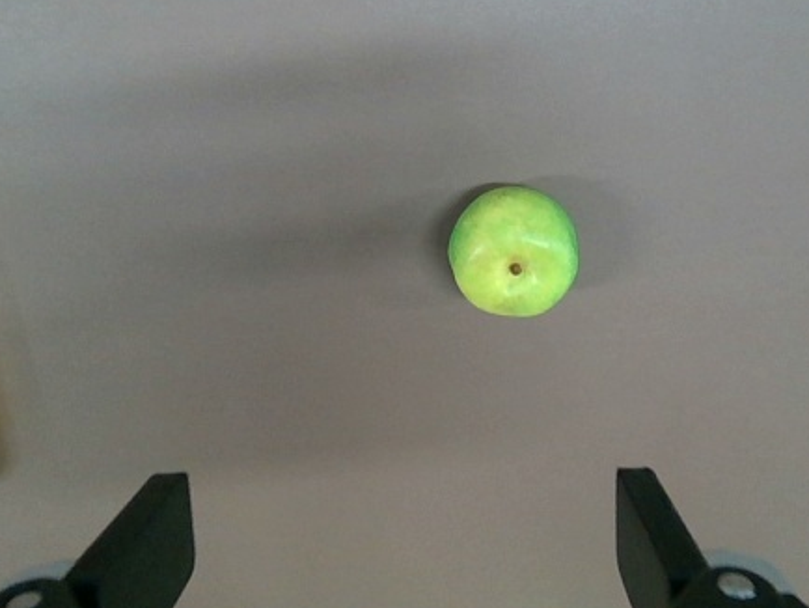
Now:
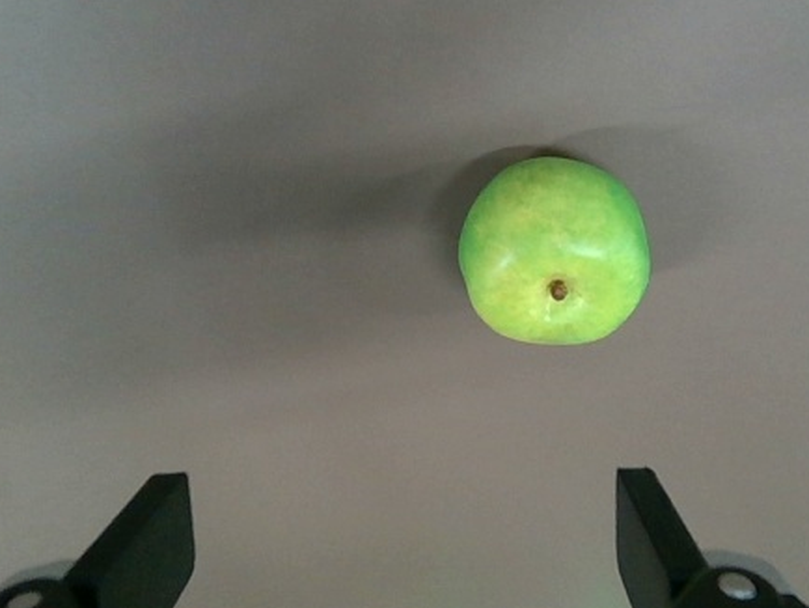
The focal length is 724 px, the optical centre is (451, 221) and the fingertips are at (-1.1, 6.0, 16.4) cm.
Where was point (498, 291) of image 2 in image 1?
[475, 264]
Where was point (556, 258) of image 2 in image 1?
[516, 242]
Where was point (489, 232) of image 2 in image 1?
[473, 223]
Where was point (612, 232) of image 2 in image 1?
[554, 229]
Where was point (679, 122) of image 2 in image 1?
[603, 175]
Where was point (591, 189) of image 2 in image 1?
[542, 202]
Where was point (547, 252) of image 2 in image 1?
[511, 238]
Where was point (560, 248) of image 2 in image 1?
[520, 236]
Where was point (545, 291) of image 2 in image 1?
[507, 269]
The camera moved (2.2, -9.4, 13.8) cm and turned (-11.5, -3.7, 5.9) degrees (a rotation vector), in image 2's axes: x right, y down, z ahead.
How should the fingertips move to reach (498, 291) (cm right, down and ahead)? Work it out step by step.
Match in image 1: (475, 264)
Lens distortion: small
With the camera's turn undone = (475, 264) rotated by (11.5, 3.7, -5.9) degrees = (519, 113)
Shift in y = 113 - 291 = -178 px
Pixels from centre = 113 - 221 = -108 px
Depth = (focal length * move down - pixels from centre * move ahead) / shift = (724 * (-9.4) - (-108) * 13.8) / (-178) = (-6805.6 - (-1490.4)) / (-178) = -5315.2 / (-178) = 29.9 cm
Right of the camera = (x - centre x) * depth / focal length = (498 - 451) * 29.9 / 724 = 1.9 cm
Down from the camera = (y - centre y) * depth / focal length = (291 - 221) * 29.9 / 724 = 2.9 cm
Offset = (right, down, depth) - fingertips = (1.9, 2.9, 29.9) - (-1.1, 6.0, 16.4) = (3.0, -3.1, 13.5) cm
Would the fingertips close on that exact spot? no
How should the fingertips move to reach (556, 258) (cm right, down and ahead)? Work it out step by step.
Match in image 1: (516, 242)
Lens distortion: small
With the camera's turn undone = (516, 242) rotated by (11.5, 3.7, -5.9) degrees = (559, 86)
Shift in y = 86 - 258 = -172 px
Pixels from centre = 86 - 221 = -135 px
Depth = (focal length * move down - pixels from centre * move ahead) / shift = (724 * (-9.4) - (-135) * 13.8) / (-172) = (-6805.6 - (-1863)) / (-172) = -4942.6 / (-172) = 28.7 cm
Right of the camera = (x - centre x) * depth / focal length = (556 - 451) * 28.7 / 724 = 4.2 cm
Down from the camera = (y - centre y) * depth / focal length = (258 - 221) * 28.7 / 724 = 1.5 cm
Offset = (right, down, depth) - fingertips = (4.2, 1.5, 28.7) - (-1.1, 6.0, 16.4) = (5.3, -4.5, 12.3) cm
Would the fingertips close on that exact spot? no
